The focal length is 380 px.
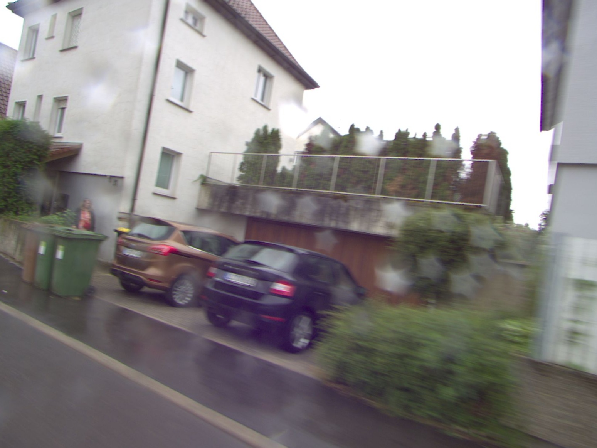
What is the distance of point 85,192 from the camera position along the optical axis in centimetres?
1107

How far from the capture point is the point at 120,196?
1015 cm

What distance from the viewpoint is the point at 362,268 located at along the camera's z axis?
32.2 feet

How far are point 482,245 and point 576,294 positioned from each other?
2223 mm

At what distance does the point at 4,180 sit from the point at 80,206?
1.67m

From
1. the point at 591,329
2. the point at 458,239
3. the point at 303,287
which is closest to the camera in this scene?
the point at 591,329

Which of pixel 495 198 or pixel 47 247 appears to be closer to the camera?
pixel 47 247

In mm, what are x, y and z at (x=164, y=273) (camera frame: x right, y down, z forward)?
(-2383, 852, 6693)

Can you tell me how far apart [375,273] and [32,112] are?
1300cm

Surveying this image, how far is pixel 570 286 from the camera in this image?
3.11 m

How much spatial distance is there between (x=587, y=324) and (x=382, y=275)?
657 centimetres

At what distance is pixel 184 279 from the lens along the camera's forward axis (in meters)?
6.95

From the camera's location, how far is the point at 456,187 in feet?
30.1

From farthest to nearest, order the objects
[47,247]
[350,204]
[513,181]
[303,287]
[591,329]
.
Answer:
[513,181]
[350,204]
[47,247]
[303,287]
[591,329]

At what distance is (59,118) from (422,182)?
11857 millimetres

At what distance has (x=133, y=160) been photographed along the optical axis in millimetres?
10276

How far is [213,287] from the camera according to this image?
523 centimetres

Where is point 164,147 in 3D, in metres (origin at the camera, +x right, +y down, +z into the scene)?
(-3.90, -2.15, 11.07)

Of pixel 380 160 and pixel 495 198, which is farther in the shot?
pixel 380 160

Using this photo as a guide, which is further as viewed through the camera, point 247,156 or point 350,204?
point 247,156

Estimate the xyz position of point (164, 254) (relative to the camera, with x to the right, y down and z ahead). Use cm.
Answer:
(-235, 51, 660)

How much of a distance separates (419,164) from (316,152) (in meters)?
3.05

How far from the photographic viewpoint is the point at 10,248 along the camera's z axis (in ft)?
27.2
